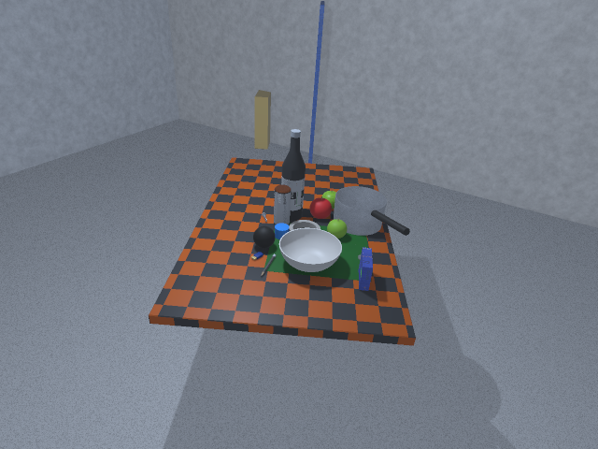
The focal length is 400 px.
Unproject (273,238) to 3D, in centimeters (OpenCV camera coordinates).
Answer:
(-7.6, 4.0, 118.0)

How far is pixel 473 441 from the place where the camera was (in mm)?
1567

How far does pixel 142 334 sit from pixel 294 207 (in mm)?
1127

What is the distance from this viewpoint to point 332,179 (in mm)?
1653

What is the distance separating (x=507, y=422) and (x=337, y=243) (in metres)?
1.179

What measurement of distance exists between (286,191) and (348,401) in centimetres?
99.2

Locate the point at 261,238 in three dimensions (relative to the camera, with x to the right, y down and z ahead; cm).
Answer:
(-11.1, 4.2, 116.5)

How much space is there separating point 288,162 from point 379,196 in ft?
1.124

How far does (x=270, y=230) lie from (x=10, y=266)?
1.954 metres

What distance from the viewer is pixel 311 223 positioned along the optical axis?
1300 mm

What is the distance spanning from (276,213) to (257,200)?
196mm

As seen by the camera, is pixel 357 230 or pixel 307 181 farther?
pixel 307 181

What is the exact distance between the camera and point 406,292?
2308 mm

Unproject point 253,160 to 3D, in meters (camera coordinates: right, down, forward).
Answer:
(-0.202, -0.285, 1.773)

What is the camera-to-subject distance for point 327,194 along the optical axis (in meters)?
1.407

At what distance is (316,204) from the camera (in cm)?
133.4

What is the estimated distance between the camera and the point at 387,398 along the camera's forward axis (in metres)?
1.712

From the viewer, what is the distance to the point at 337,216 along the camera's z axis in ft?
4.308

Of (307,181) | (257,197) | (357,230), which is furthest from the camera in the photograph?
(307,181)

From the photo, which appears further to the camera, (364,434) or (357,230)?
(364,434)

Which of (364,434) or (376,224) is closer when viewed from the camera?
(376,224)

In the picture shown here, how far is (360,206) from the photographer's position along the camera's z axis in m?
1.424

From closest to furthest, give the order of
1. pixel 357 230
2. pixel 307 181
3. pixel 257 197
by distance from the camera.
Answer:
pixel 357 230, pixel 257 197, pixel 307 181
